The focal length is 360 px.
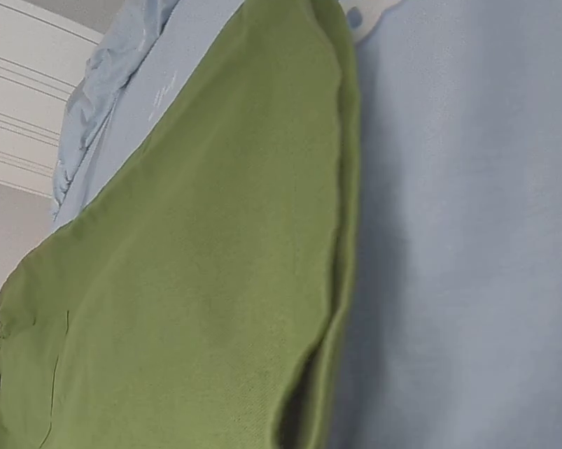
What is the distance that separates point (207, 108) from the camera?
0.149 metres

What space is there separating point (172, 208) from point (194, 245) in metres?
0.024

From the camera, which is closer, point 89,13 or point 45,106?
point 89,13

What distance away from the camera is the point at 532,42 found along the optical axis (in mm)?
66

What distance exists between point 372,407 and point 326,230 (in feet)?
0.139

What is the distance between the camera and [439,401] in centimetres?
5.8

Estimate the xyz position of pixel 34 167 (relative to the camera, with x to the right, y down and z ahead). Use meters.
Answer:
(-1.458, -0.381, 1.925)

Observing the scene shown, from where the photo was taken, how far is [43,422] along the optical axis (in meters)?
0.225

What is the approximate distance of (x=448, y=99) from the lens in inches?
3.12

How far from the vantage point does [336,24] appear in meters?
0.108

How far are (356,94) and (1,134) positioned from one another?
7.109 feet

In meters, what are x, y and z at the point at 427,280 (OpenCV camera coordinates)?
(0.029, 0.011, 0.069)

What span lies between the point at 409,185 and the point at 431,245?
0.052ft

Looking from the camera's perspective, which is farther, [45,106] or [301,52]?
[45,106]

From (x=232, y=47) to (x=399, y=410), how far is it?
0.134 m

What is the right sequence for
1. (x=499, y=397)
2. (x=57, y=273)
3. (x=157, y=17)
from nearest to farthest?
(x=499, y=397), (x=57, y=273), (x=157, y=17)

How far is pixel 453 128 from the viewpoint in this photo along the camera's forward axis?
7.6 centimetres

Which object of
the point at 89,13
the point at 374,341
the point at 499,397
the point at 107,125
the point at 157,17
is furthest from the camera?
the point at 89,13

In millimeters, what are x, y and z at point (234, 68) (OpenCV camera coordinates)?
(-18, -60, 135)

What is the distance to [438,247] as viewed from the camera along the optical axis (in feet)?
0.228

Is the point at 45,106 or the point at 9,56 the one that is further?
the point at 45,106

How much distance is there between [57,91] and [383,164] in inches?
67.06

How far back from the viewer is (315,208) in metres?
0.092
